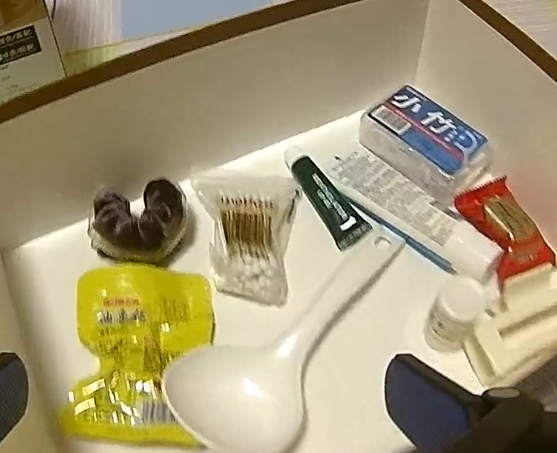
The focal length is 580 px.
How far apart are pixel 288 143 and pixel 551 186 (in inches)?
7.35

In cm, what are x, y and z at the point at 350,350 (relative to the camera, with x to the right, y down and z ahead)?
(4.2, 7.1, 32.5)

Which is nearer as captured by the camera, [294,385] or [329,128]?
[294,385]

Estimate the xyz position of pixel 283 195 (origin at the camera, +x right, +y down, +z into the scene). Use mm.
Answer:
(4, -21, 383)

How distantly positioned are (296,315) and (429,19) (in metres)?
0.228

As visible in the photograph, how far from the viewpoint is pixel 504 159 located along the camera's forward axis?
14.99 inches

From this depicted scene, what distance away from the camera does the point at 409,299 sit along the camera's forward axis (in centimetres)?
34.4

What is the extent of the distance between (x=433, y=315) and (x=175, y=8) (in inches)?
15.00

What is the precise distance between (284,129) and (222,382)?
192 mm

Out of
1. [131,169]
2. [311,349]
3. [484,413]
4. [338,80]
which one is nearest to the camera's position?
[484,413]

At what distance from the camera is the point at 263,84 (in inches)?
14.35

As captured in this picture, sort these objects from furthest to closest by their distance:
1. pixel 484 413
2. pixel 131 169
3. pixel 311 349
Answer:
pixel 131 169 → pixel 311 349 → pixel 484 413

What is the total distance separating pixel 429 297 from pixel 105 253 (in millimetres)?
204

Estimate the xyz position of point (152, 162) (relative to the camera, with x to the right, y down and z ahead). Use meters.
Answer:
(-0.081, -0.041, 0.368)

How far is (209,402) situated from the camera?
28.0cm

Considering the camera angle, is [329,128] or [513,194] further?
[329,128]

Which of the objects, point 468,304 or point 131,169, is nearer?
point 468,304

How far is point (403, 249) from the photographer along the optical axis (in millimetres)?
365

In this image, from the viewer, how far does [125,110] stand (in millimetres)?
325

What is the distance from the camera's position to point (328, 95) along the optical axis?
0.403m

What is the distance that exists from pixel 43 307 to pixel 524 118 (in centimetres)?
32.7

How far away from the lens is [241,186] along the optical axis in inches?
15.21

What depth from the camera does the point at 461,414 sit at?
10.3 cm
